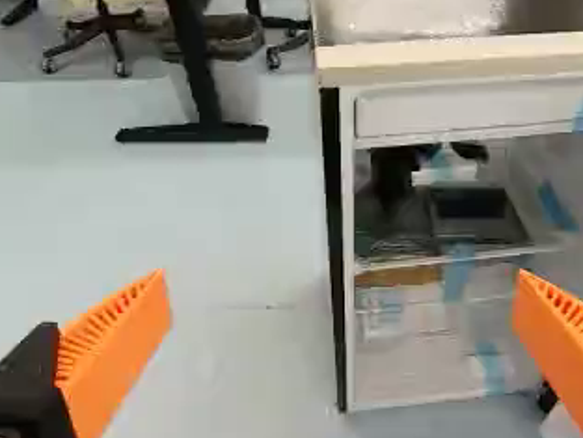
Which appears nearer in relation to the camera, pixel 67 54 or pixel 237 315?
pixel 237 315

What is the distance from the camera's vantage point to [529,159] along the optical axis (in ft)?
2.732

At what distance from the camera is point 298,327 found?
1.116 meters

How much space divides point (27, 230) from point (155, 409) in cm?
77.3

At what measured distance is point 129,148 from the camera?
5.661 ft

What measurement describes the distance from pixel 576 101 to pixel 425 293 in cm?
44.5

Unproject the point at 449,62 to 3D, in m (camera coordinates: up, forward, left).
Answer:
(0.154, 0.411, -0.156)

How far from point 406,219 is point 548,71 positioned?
43.0 cm

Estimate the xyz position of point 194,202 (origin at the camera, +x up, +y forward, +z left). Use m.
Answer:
(0.057, 1.474, 0.305)

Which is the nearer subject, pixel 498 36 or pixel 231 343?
pixel 498 36

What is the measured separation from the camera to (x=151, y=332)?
0.178 m

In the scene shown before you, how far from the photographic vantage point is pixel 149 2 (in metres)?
2.556

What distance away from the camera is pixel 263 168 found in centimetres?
156.4

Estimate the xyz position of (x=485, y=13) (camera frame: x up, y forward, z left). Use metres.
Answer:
(0.240, 0.479, -0.227)

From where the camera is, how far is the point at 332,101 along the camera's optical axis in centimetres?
43.6

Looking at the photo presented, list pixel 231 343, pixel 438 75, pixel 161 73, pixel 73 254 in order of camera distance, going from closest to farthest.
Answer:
pixel 438 75
pixel 231 343
pixel 73 254
pixel 161 73

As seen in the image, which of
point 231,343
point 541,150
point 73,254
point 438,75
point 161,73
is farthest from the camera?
point 161,73

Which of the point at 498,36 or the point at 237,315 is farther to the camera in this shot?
the point at 237,315

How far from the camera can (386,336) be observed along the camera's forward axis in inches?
38.73

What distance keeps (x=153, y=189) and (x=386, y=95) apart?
3.902 feet

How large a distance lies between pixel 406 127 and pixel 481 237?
1.214 feet

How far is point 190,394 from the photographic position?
1035 mm

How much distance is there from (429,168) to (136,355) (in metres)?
0.735
